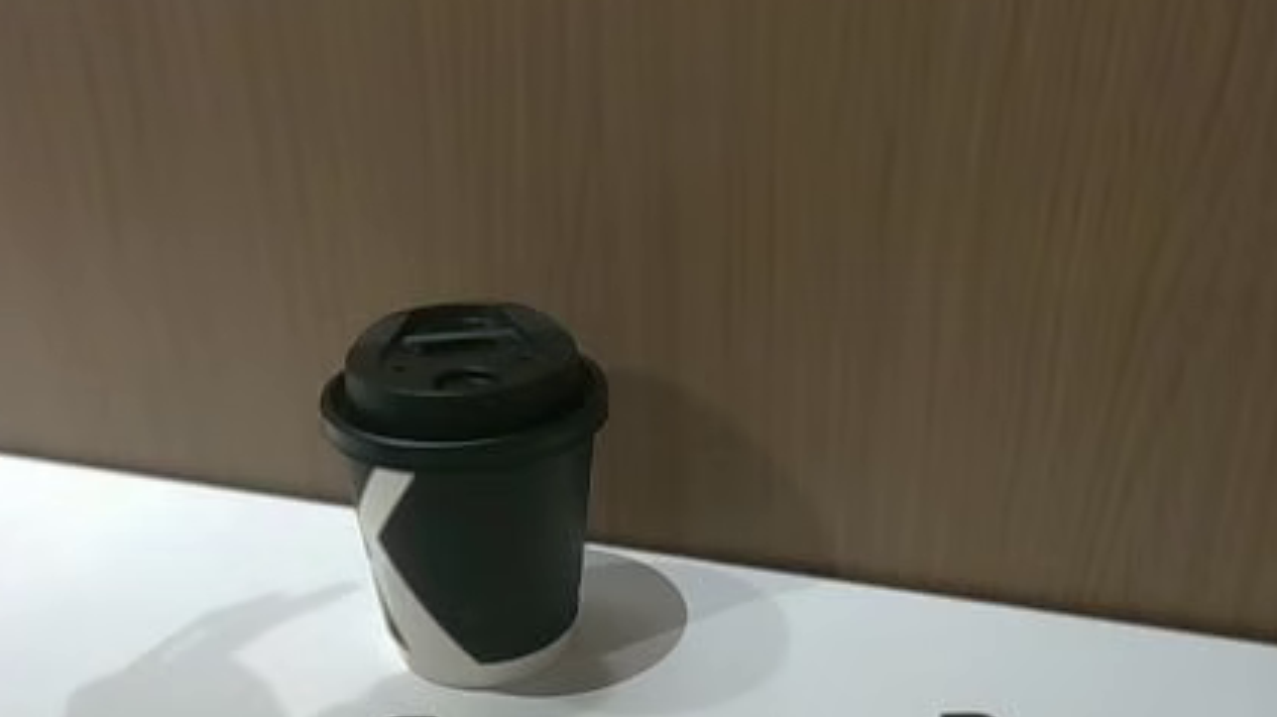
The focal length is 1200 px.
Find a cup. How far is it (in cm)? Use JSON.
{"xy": [464, 412], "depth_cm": 33.8}
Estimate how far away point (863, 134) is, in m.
0.375
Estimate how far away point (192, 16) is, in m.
0.429
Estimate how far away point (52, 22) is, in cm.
44.9
